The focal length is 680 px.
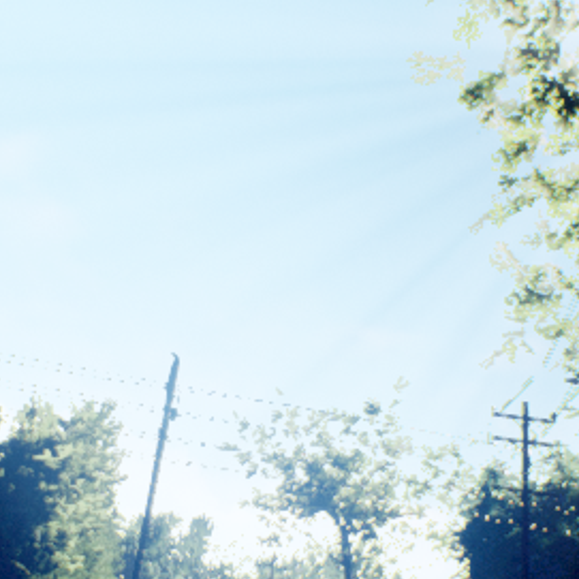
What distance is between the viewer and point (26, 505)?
1240 cm

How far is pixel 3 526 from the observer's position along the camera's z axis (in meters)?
11.5

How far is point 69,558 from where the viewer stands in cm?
1188

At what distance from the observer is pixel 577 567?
76332 mm

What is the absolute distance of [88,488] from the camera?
47.6 ft
